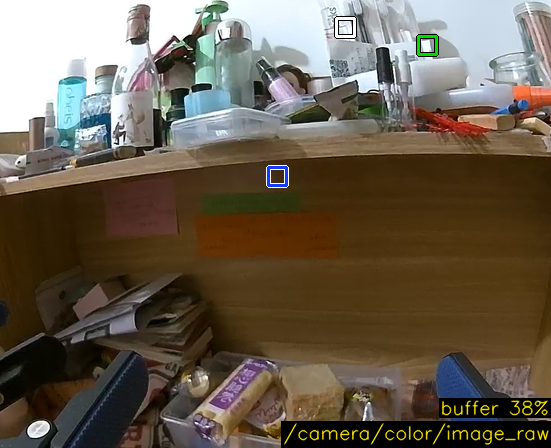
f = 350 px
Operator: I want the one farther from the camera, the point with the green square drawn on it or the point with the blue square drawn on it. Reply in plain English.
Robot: Probably the point with the blue square drawn on it.
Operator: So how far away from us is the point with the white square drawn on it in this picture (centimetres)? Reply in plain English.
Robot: Its depth is about 36 cm.
